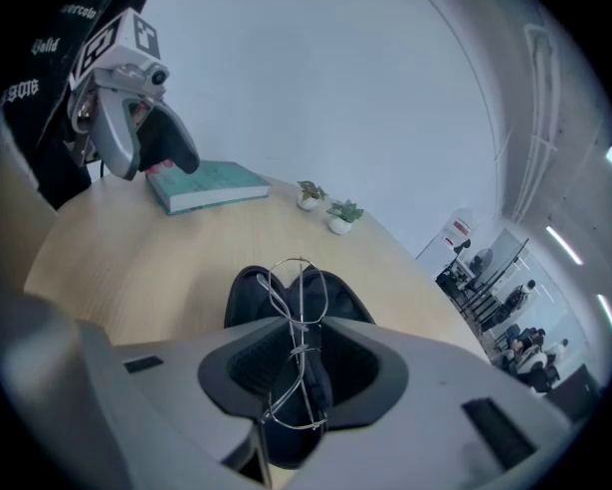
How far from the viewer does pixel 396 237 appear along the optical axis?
1191mm

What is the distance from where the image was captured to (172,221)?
0.184 m

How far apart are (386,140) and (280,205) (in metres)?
0.682

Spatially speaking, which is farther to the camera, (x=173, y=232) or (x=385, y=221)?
(x=385, y=221)

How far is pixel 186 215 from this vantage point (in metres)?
0.206

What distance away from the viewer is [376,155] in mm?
661

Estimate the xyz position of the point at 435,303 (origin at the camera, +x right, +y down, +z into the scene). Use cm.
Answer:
(37.5, 17.1, 34.1)

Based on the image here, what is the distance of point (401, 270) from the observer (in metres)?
0.402

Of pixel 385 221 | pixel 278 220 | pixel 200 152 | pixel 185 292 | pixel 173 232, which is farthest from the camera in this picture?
pixel 385 221

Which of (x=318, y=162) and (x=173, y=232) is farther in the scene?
(x=318, y=162)

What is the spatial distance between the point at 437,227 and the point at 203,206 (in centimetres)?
198.0

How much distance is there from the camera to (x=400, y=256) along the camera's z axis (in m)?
0.495

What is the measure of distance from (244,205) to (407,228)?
133.0cm

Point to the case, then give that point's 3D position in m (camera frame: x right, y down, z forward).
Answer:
[246, 295], at (-0.060, 0.051, 0.141)

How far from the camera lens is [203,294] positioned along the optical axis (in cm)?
13.7

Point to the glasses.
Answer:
[300, 331]

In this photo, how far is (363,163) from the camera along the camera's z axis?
676mm

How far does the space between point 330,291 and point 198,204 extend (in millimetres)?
259

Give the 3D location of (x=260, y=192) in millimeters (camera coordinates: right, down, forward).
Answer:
(-115, -132, 355)
